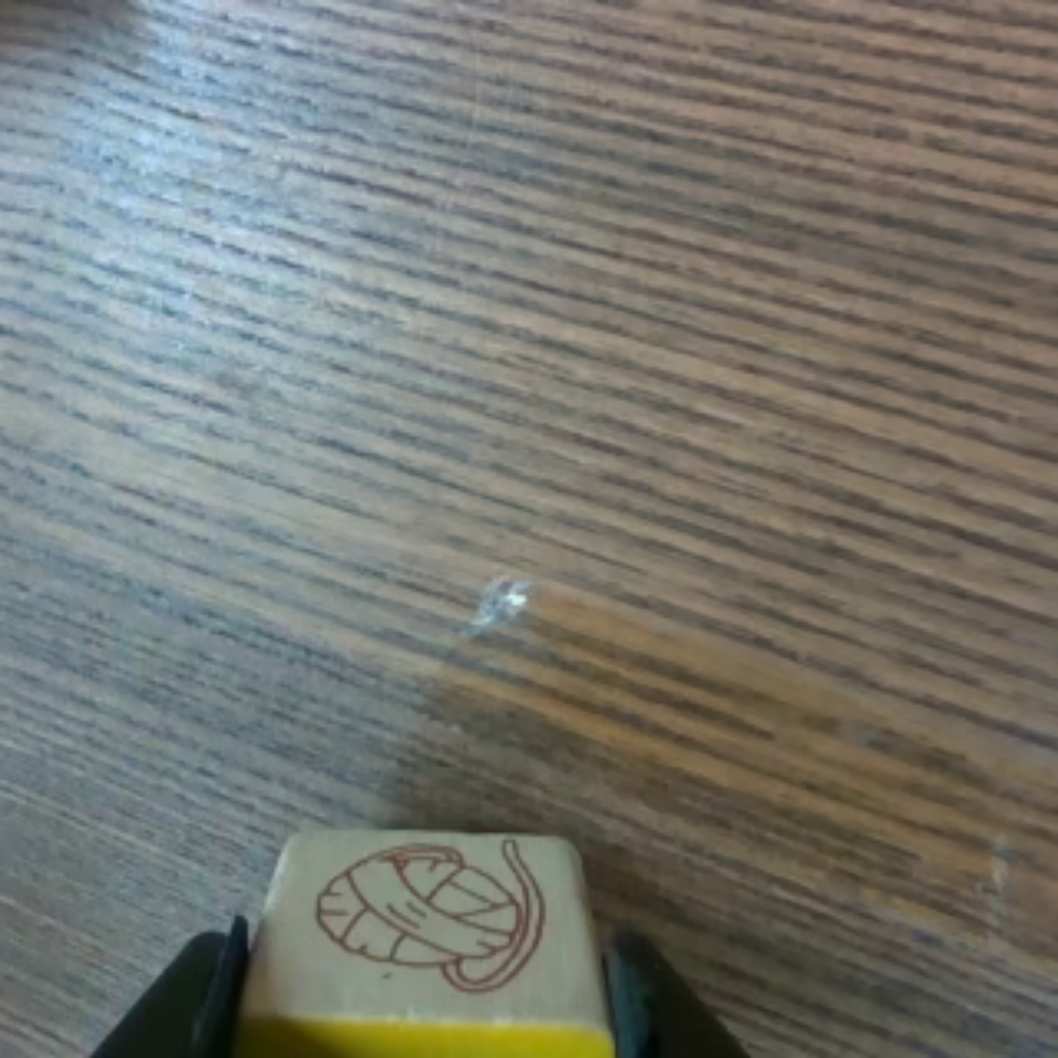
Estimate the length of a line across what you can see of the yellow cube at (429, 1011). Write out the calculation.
Real span ~ 2.7 cm
Edges: (239, 1011), (606, 1011)
Span in the image = 606 - 239 = 367 px
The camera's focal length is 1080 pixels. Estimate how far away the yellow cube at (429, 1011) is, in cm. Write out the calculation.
Distance from the camera = focal length * real span / span in the image = 1080 * 2.7 / 367 = 7.9 cm
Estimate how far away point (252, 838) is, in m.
0.124
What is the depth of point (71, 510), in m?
0.126
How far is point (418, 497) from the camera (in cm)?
11.4
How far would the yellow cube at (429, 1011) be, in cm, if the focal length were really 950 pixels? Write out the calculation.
Distance from the camera = focal length * real span / span in the image = 950 * 2.7 / 367 = 7.0 cm
